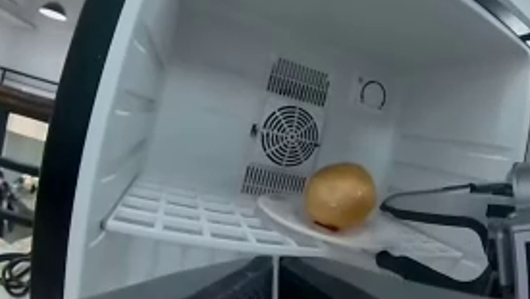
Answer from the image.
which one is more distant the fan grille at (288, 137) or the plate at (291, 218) fan grille
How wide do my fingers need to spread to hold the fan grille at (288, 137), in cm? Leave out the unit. 8.5
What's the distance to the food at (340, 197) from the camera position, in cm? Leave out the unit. 25.7
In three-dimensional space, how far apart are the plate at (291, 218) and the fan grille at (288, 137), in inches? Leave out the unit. 5.5
